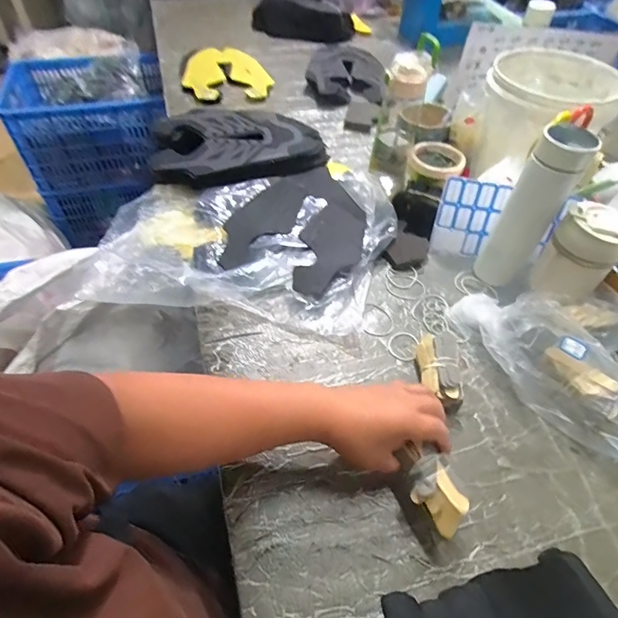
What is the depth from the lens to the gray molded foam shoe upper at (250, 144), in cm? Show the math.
Edges: (151, 161), (320, 134)
Physical size across the view ≈ 32.1 cm
Apparent size = √((320 - 151)² + (161 - 134)²) = 171 px
Focal length ≈ 420 px
Distance = focal length · physical size / apparent size = 420 · 32.1 / 171 = 78.8 cm
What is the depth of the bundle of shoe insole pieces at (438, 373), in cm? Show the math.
Edges: (439, 333), (449, 414)
Physical size across the view ≈ 10.2 cm
Apparent size = √((449 - 439)² + (414 - 333)²) = 82 px
Distance = focal length · physical size / apparent size = 420 · 10.2 / 82 = 52.2 cm
